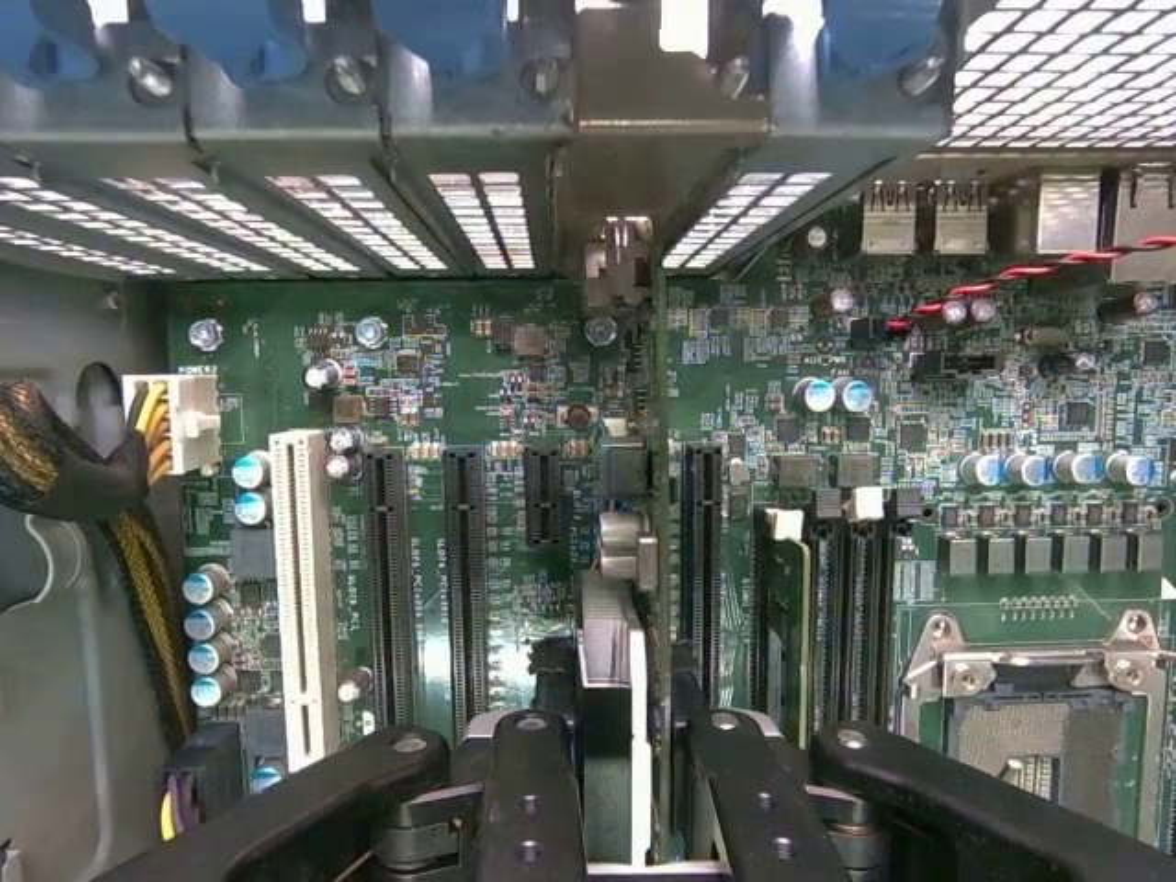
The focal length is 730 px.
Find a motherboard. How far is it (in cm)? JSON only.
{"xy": [949, 568], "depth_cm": 19.2}
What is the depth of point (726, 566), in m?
0.194
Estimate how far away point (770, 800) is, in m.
0.086
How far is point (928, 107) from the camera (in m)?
0.078
